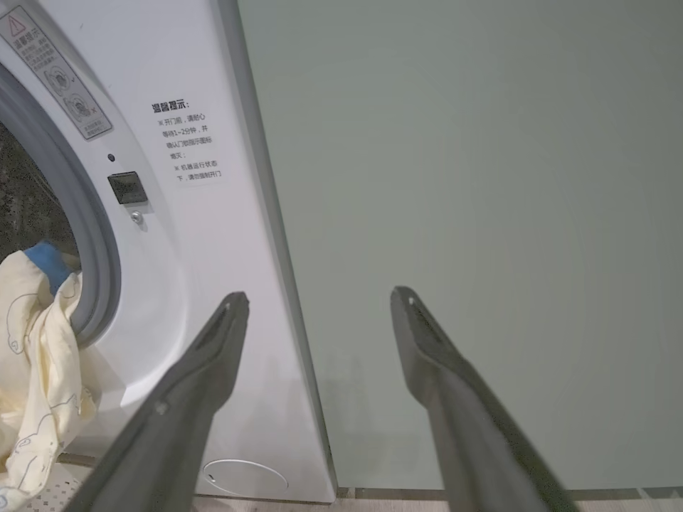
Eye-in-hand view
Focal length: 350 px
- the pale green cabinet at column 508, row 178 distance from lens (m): 0.21
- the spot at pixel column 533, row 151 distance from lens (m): 0.20
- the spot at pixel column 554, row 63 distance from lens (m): 0.18
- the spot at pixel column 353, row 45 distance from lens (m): 0.18
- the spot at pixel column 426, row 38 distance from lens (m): 0.17
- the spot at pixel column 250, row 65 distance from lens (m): 0.18
